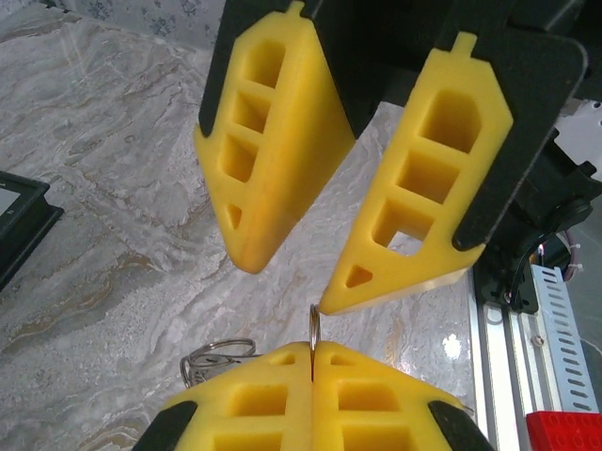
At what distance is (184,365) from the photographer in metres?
0.32

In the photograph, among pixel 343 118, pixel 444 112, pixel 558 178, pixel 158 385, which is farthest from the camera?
pixel 558 178

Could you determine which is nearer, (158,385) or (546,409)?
(158,385)

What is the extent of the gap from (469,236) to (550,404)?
394 millimetres

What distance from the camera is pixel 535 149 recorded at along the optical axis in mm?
65

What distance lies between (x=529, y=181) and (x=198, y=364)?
1.179 feet

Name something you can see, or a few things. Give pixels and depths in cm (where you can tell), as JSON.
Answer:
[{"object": "slotted rail", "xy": [555, 329], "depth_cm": 40.7}, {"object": "thin metal keyring", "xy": [313, 327]}]

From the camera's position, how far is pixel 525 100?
0.212ft

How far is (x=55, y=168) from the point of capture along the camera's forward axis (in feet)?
1.37

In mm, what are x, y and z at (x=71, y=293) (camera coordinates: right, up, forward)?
(-217, -63, 339)

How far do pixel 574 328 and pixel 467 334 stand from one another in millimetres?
137

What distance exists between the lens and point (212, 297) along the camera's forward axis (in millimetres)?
361

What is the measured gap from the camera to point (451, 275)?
2.94 inches

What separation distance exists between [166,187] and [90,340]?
18.4 cm

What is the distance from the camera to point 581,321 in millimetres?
418

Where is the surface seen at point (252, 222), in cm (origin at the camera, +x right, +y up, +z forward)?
(-1.3, 0.1, 9.3)

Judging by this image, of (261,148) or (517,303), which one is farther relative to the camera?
(517,303)

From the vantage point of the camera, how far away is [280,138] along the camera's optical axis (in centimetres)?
8.8
